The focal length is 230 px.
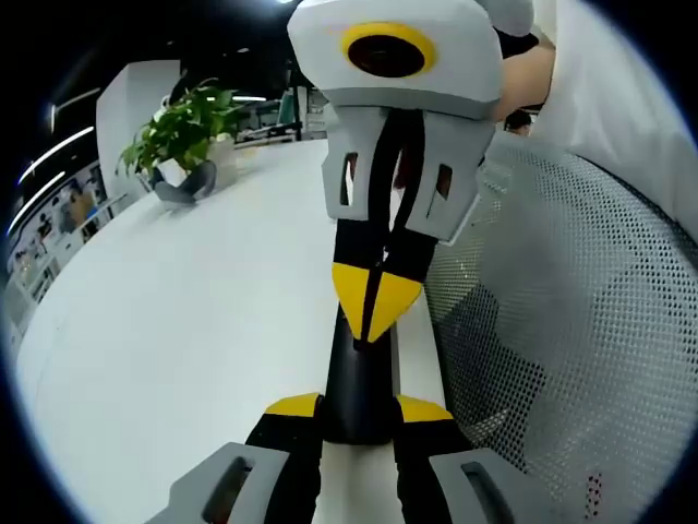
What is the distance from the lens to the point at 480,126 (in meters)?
0.073

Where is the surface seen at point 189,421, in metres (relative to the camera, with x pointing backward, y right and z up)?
(-0.100, -0.115, -0.096)

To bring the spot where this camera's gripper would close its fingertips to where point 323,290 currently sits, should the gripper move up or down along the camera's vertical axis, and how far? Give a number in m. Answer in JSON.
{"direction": "up", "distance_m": 0.041}

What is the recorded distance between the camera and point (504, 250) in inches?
6.32

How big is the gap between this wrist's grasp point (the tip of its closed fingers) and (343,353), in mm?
14

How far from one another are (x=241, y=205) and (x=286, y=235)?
17.7cm

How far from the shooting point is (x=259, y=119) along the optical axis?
4358mm

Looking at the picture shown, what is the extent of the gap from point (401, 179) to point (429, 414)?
0.402ft

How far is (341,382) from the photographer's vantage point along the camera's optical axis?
11.9cm

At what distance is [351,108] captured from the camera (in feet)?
0.284

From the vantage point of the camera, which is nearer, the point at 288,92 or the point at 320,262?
the point at 320,262

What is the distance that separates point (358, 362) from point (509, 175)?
8.11 inches

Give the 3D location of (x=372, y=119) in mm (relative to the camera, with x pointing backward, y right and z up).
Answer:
(-87, 5, 74)

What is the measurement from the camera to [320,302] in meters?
0.189

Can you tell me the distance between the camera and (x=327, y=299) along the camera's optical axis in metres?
0.192

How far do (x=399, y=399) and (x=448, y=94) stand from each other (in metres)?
0.132

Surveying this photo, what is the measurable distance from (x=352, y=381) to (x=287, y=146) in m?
1.220

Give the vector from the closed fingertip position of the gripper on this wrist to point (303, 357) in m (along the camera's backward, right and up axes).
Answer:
(-0.026, -0.037, -0.003)

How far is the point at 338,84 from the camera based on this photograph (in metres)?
0.069

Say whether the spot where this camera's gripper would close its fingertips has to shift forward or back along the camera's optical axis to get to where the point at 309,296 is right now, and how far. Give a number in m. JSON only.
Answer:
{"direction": "forward", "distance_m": 0.071}

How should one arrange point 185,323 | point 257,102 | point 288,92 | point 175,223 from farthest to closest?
1. point 257,102
2. point 288,92
3. point 175,223
4. point 185,323

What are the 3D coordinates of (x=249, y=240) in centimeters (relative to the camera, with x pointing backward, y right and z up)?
(-27.0, -14.3, 5.1)

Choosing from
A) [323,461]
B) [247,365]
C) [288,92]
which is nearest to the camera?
[323,461]

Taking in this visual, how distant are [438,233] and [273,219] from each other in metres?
0.275

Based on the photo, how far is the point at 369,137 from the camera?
0.092 m

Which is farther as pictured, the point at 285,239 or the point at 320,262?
the point at 285,239
